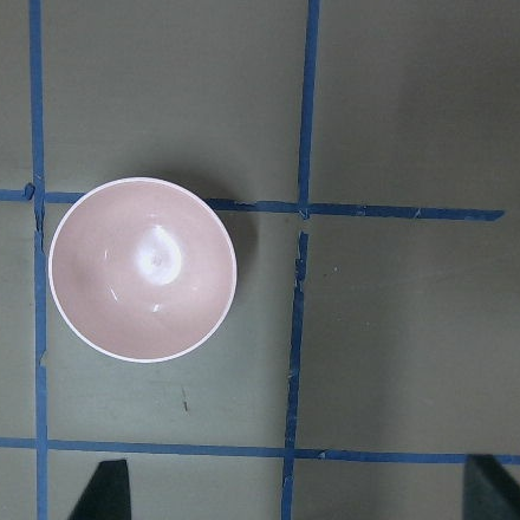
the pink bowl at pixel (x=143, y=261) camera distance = 496 mm
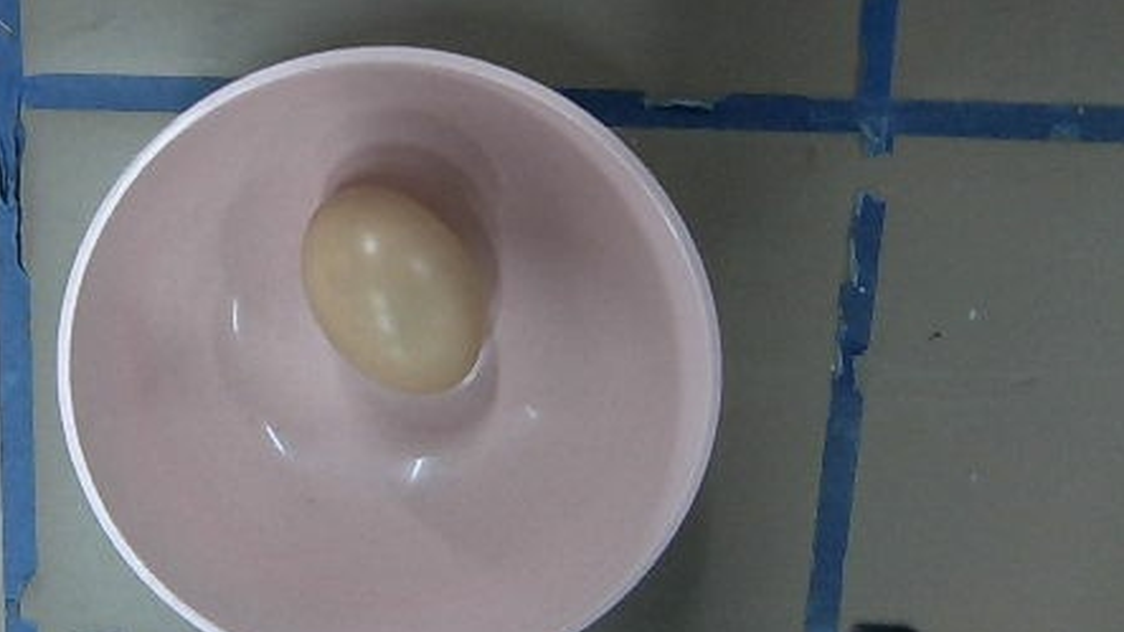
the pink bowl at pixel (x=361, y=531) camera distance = 314 mm
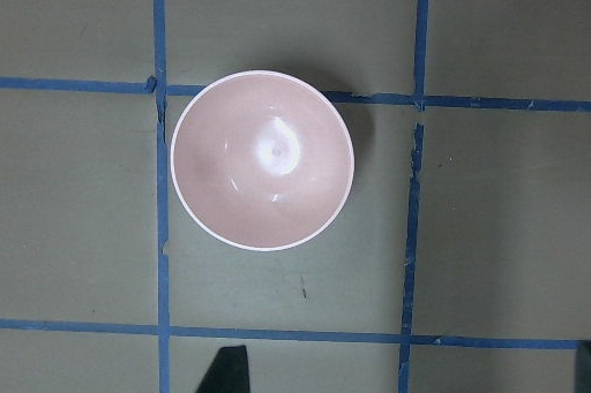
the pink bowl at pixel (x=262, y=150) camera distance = 496 mm
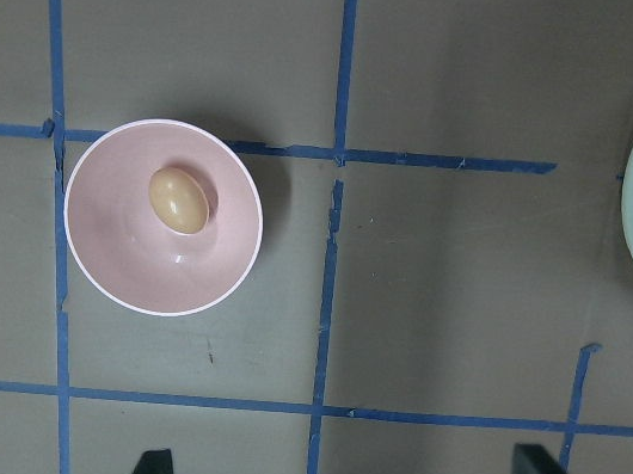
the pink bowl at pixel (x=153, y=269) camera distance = 475 mm
